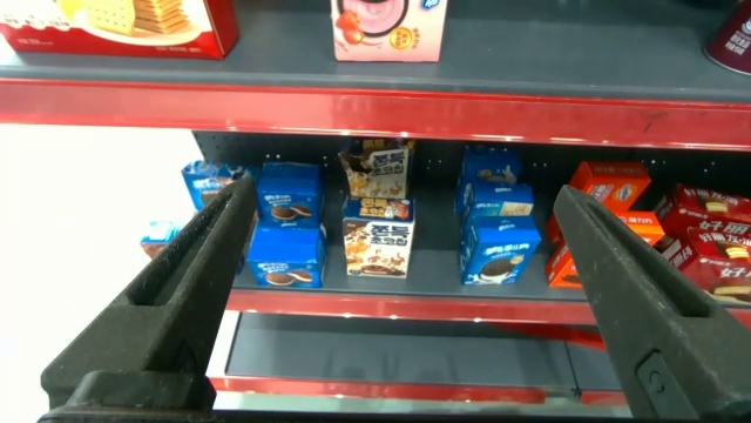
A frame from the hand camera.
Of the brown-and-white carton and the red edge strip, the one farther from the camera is the brown-and-white carton.
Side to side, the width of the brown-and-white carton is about 103 millimeters.
